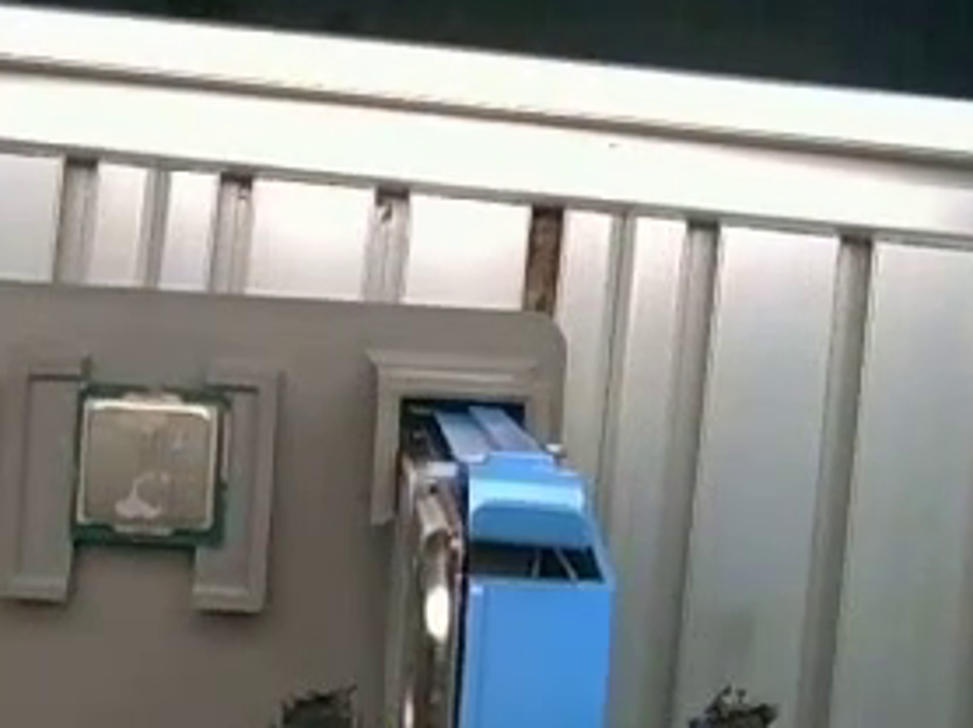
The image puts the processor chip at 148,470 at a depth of 33.0 cm.
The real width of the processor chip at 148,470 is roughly 3.4 cm.
